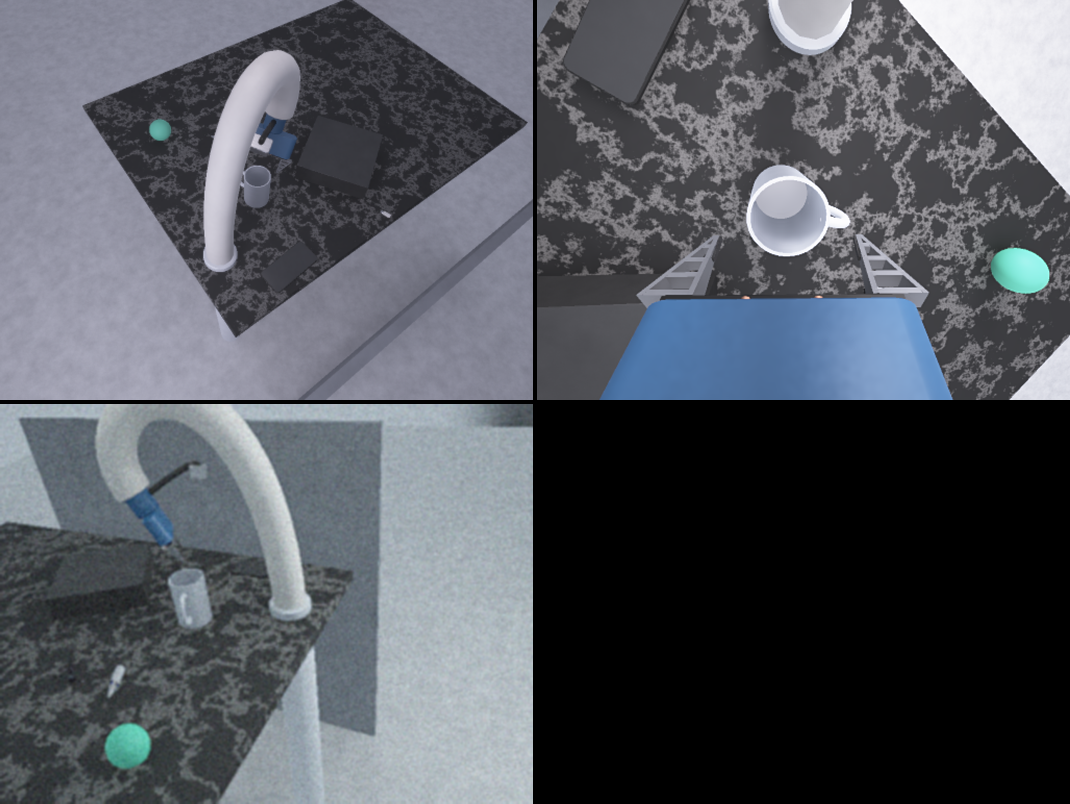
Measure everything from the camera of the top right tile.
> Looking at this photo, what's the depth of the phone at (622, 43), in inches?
9.5 inches.
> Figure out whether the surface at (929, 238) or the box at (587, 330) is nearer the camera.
The box at (587, 330).
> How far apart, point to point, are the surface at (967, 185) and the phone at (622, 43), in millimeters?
466 millimeters.
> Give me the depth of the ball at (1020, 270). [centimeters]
34.0 centimeters.
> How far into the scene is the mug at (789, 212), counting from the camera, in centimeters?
31.5 centimeters.
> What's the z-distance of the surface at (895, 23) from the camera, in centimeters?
28.6 centimeters.
